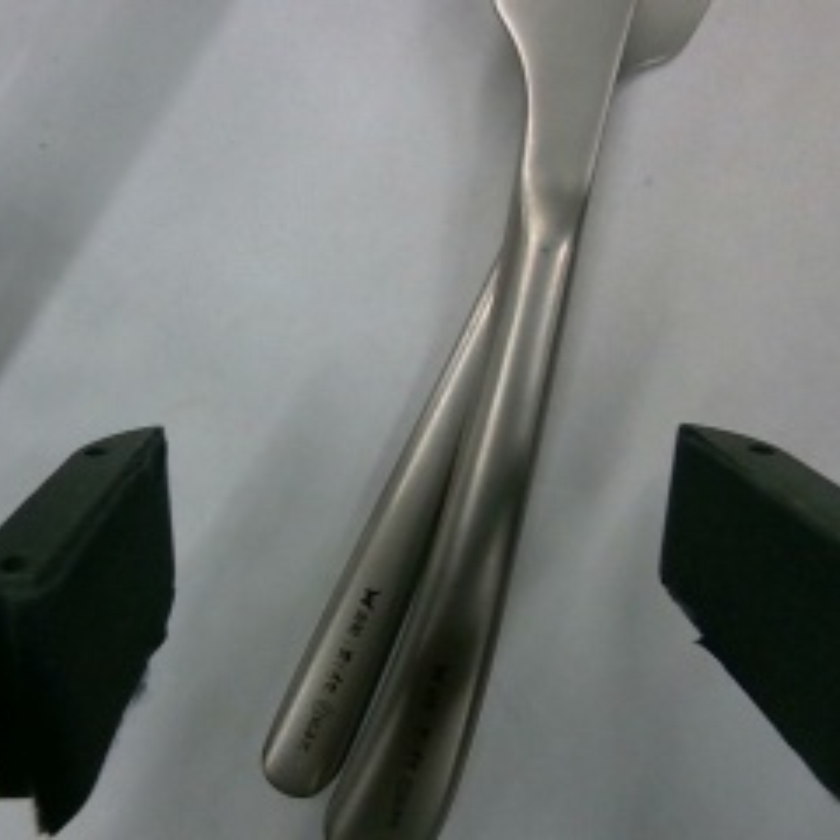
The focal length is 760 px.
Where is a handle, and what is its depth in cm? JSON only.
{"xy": [337, 673], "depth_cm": 12.5}
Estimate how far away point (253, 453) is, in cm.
12.9
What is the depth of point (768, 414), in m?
0.123
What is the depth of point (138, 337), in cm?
13.0
